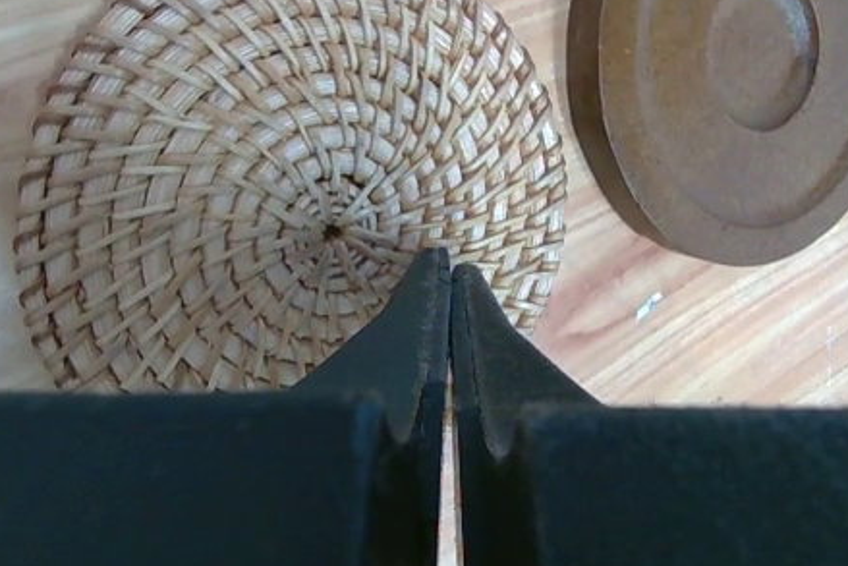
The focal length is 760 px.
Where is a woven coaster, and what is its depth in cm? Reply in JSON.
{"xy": [300, 109], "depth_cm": 13.6}
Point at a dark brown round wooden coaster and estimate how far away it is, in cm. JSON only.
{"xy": [738, 22], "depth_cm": 18.4}
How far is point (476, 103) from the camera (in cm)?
15.2
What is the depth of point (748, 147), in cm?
18.8
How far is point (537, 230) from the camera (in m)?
0.164
